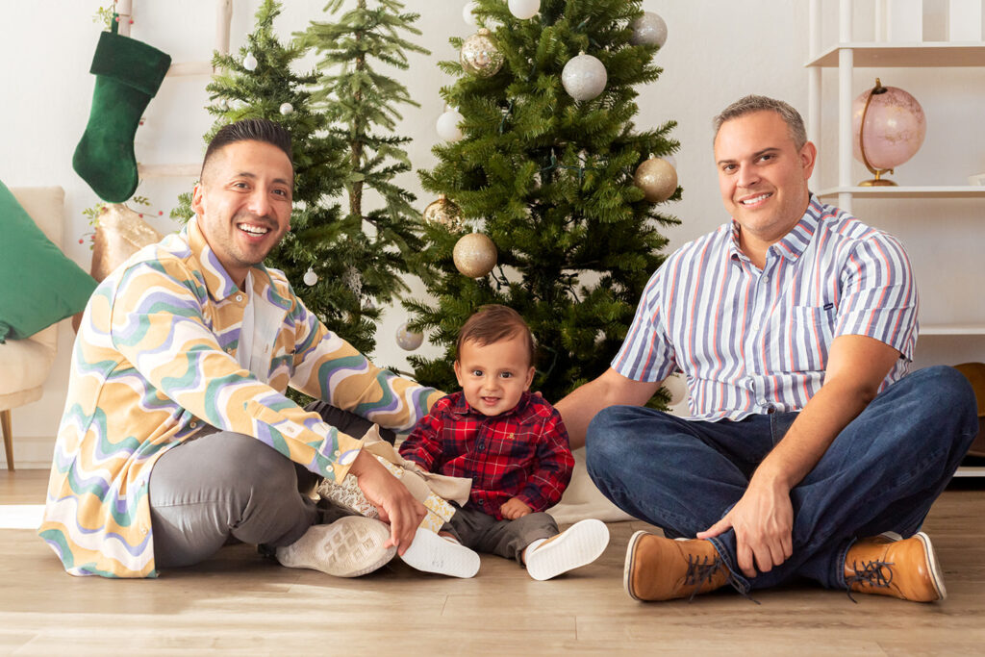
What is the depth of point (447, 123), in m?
2.30
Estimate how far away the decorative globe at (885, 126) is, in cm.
260.5
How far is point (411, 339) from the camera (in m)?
2.38
